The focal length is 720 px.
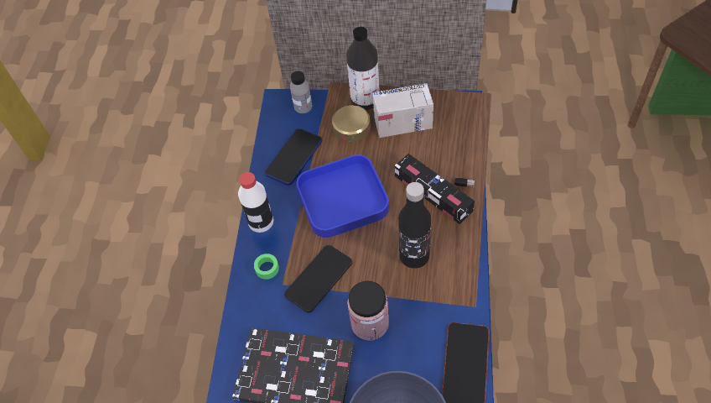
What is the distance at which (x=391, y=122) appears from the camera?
1.570m

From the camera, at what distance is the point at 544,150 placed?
2.662m

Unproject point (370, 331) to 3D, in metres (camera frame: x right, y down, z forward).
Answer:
(0.027, 0.234, 1.301)

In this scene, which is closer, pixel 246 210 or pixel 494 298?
pixel 246 210

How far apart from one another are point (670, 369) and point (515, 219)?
2.235 ft

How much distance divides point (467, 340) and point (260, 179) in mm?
568

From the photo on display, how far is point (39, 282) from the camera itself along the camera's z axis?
97.87 inches

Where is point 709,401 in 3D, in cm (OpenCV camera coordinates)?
(104.2, 58.8, 211.6)

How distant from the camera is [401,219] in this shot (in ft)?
4.300

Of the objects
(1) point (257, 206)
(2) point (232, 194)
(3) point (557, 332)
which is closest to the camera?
(1) point (257, 206)

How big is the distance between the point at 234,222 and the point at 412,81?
940 mm

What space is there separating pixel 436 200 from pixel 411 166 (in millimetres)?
92

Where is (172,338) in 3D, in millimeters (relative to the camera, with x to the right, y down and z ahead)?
(-595, 445, 2337)

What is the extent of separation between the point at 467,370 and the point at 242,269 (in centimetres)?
48.4

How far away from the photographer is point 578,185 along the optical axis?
8.419ft

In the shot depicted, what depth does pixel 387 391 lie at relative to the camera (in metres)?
1.258

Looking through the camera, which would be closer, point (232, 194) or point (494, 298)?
point (494, 298)

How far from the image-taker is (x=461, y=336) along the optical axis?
52.22 inches

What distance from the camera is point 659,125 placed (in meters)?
2.693

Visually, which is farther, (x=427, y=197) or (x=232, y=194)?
(x=232, y=194)

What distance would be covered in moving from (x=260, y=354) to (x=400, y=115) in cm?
59.0

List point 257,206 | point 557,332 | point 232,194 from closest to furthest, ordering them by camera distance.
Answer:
point 257,206
point 557,332
point 232,194

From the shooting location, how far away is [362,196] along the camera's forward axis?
4.987 ft
